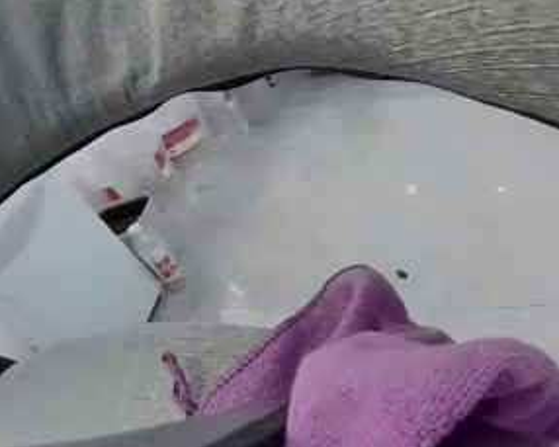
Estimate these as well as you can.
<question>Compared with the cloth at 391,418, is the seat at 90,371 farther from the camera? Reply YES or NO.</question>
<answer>YES</answer>
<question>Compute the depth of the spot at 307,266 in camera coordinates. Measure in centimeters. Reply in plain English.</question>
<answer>75.2 cm.</answer>
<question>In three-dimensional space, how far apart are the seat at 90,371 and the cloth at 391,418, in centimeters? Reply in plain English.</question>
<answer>Somewhere around 18.9 cm.</answer>
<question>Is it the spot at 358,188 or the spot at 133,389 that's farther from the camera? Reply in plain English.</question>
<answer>Looks like the spot at 358,188.</answer>
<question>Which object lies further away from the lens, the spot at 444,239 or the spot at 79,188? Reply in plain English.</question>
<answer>The spot at 79,188.</answer>
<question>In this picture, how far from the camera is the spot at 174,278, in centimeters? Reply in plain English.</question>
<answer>It's roughly 79.3 cm from the lens.</answer>
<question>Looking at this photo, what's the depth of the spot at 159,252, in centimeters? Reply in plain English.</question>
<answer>About 75.2 cm from the camera.</answer>
